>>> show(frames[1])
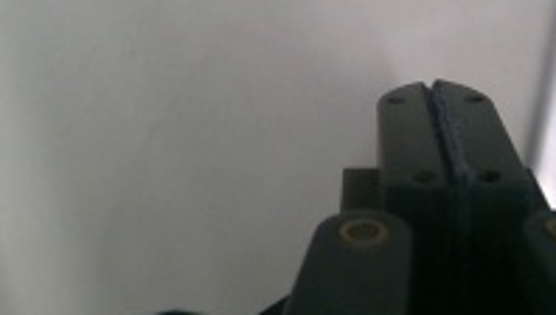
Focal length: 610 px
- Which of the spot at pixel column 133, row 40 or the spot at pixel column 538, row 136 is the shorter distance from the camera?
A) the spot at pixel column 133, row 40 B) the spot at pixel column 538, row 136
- B) the spot at pixel column 538, row 136
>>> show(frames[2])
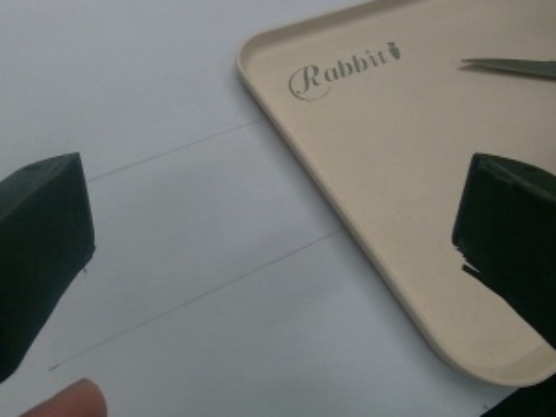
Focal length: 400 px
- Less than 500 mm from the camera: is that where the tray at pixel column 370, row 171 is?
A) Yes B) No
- A) Yes
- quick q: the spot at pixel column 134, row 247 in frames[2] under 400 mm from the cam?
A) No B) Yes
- B) Yes
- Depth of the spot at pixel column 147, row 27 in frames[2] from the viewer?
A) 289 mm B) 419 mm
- A) 289 mm
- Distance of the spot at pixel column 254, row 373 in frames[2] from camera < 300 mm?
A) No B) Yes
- B) Yes
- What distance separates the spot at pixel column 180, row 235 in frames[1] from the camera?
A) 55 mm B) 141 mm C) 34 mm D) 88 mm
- B) 141 mm
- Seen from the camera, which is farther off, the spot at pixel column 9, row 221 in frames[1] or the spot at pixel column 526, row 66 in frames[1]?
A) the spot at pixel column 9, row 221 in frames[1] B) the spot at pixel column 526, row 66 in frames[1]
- A) the spot at pixel column 9, row 221 in frames[1]
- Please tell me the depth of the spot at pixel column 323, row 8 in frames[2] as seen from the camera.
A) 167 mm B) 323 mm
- B) 323 mm
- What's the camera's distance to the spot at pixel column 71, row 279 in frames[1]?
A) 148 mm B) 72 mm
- A) 148 mm
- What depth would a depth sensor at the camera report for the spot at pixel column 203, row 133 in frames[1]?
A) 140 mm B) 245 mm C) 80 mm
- A) 140 mm
